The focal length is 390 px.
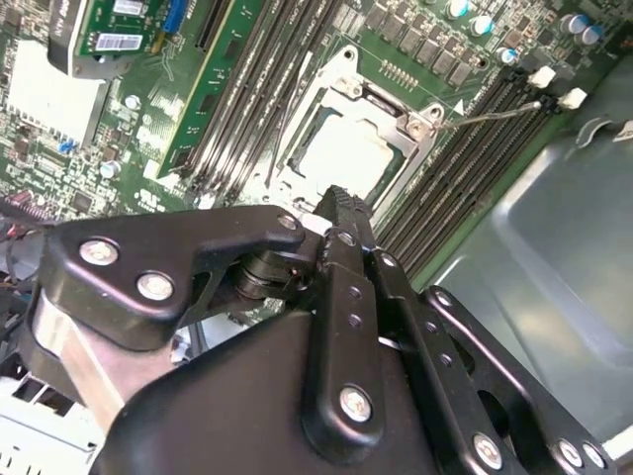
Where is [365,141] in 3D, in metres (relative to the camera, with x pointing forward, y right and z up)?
(0.216, 0.028, 0.052)

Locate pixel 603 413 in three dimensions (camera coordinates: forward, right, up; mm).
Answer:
(121, 90, -55)

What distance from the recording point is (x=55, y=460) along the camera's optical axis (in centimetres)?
24.2

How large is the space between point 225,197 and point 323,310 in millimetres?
170

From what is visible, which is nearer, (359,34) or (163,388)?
(163,388)

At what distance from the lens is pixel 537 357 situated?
0.16m

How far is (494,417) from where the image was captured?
0.312ft

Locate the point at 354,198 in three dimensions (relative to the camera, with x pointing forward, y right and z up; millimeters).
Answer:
(161, 16, 15)

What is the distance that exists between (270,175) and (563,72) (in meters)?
0.16

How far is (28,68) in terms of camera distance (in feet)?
0.69

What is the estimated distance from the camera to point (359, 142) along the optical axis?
0.709ft

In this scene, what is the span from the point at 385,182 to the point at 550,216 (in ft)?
0.28

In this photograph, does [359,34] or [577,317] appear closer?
[577,317]

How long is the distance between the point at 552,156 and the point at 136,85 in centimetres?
23.4

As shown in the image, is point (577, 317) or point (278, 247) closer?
point (278, 247)

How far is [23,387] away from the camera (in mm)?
235

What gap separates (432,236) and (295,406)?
7.77 inches

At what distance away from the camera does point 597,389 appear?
0.13m

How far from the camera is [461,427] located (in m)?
0.07

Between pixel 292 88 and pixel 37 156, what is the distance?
0.17m

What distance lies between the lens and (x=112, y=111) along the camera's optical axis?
0.23 meters

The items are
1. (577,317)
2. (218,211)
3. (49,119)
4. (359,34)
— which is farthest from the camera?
(49,119)

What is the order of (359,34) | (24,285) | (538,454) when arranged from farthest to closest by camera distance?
1. (24,285)
2. (359,34)
3. (538,454)
